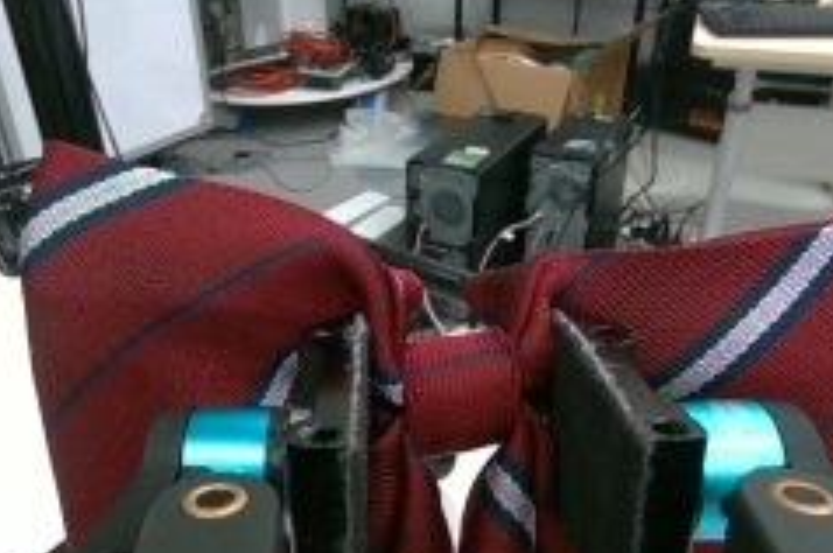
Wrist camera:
From the image, the width of the knot at pixel [460, 369] is estimated at 1.5 centimetres.
Seen from the camera, the knot at pixel [460, 369] lies at a depth of 9.9 centimetres.
